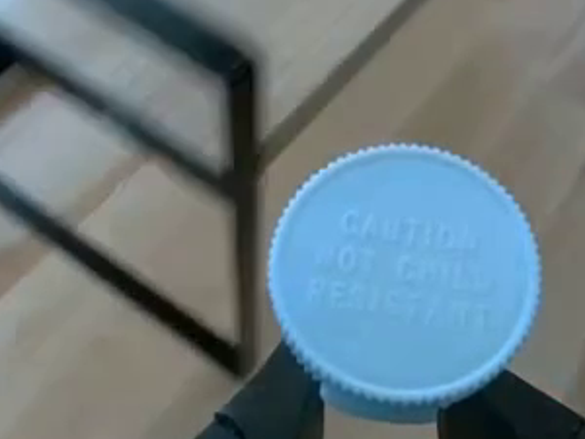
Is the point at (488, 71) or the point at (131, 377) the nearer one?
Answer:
point at (131, 377)
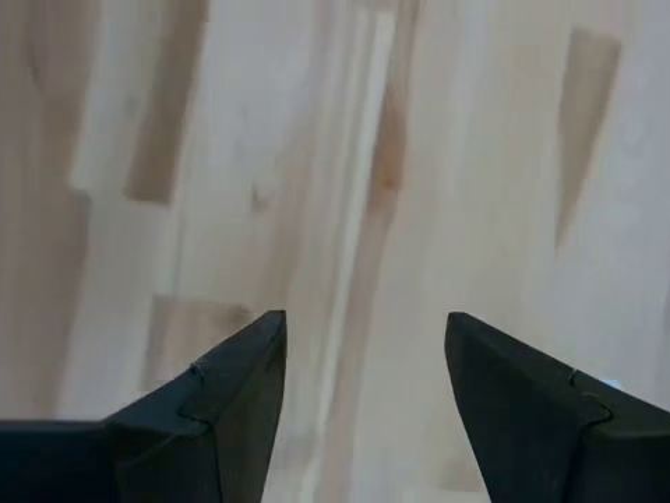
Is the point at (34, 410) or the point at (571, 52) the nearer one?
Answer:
point at (34, 410)
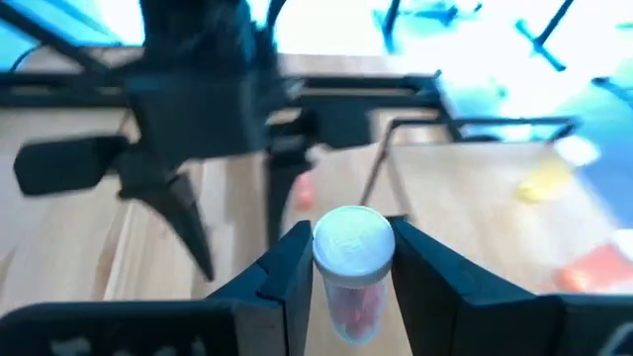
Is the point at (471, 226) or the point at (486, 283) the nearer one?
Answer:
point at (486, 283)
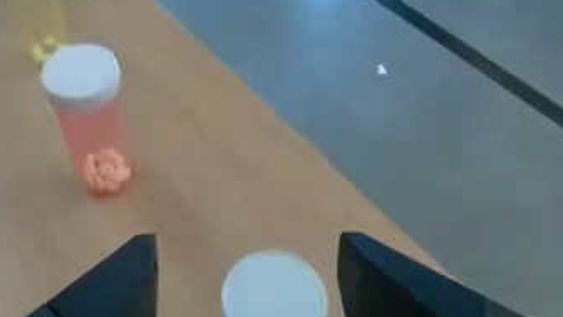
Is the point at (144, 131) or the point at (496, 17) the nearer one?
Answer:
point at (144, 131)
